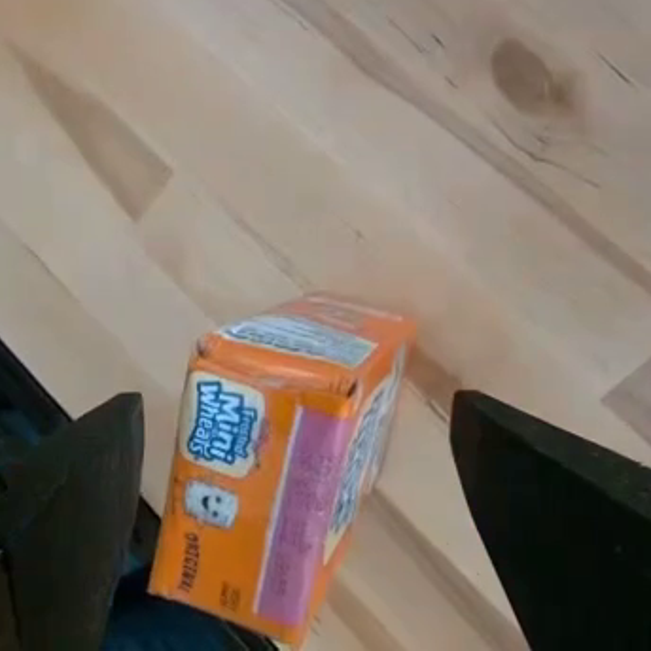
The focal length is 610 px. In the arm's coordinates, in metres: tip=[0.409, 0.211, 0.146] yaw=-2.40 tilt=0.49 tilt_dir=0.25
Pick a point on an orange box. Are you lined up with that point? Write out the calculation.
Orange box: at (296, 373)
Where the gripper would land: (357, 376)
Offset right in the image ≈ -0.013 m
Offset up in the image ≈ -0.001 m
Image right, in the arm's axes = (cos(yaw), sin(yaw)) = (cos(-2.40), sin(-2.40)) = (-0.737, -0.675)
Image up, in the arm's axes = (-sin(yaw), cos(yaw)) = (0.675, -0.737)
Move = offset right * image right + offset up * image up = -0.013 * (-0.737, -0.675) + (-0.001) * (0.675, -0.737) = (0.009, 0.010) m
Goal = tip + move = (0.409, 0.211) + (0.009, 0.010) = (0.418, 0.221) m
Distance to move = sqrt(0.009^2 + 0.010^2) = 0.013 m
Lined up (within 0.02 m)? 0.013 < 0.02, so yes
